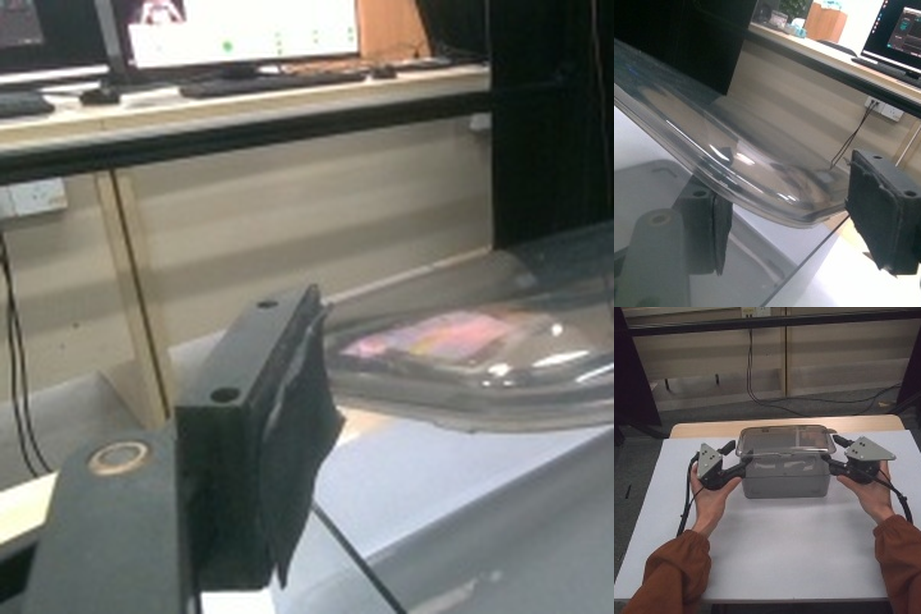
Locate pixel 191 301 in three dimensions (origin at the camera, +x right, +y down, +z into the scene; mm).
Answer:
(-243, -14, 1502)

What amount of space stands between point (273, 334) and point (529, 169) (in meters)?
1.383

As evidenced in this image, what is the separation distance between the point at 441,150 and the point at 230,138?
0.787 metres

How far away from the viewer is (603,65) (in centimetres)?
124.3

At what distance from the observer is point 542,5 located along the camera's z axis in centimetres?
121.9

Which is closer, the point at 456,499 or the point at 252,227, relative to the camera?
the point at 456,499

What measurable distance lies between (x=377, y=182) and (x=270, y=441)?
5.147 feet

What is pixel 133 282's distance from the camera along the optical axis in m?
1.416

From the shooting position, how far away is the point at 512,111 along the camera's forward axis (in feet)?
4.190

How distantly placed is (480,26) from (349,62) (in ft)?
1.250

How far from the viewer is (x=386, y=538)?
27.1 cm

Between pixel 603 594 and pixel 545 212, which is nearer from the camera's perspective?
pixel 603 594

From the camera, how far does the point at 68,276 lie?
53.01 inches

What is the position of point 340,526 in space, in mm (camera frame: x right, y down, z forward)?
(15, 92, 281)

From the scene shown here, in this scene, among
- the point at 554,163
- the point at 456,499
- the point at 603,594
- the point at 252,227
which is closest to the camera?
the point at 603,594

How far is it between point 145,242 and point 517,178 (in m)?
0.780

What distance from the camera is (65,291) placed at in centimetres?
135.0

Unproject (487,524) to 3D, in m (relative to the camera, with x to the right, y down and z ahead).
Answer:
(0.075, 0.091, 0.270)

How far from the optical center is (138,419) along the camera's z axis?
65.09 inches

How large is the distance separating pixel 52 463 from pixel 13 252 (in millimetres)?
508

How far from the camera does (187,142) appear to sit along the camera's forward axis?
1003 mm

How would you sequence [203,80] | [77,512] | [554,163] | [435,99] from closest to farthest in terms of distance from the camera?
1. [77,512]
2. [435,99]
3. [554,163]
4. [203,80]

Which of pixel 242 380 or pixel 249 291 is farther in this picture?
pixel 249 291
